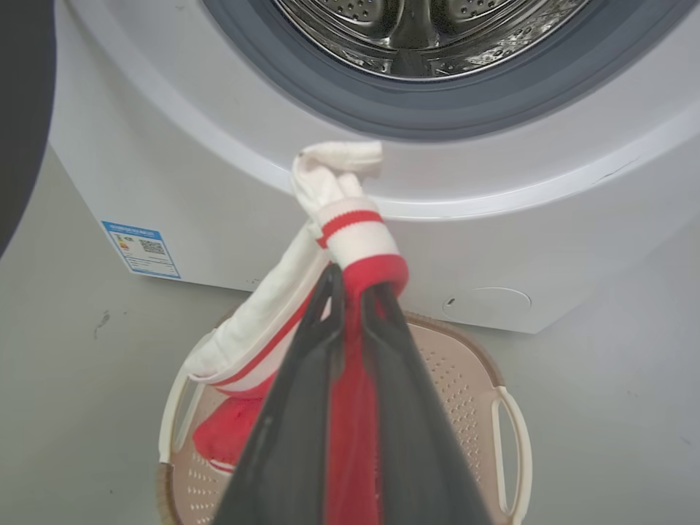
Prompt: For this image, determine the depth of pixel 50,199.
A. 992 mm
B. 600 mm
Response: B. 600 mm

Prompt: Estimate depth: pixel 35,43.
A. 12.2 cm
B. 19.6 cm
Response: B. 19.6 cm

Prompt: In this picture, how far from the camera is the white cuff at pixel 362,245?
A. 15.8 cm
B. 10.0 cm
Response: B. 10.0 cm

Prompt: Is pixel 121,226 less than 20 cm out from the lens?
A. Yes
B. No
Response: B. No

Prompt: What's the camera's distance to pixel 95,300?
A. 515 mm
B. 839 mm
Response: A. 515 mm

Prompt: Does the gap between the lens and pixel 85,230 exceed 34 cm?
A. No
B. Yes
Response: B. Yes

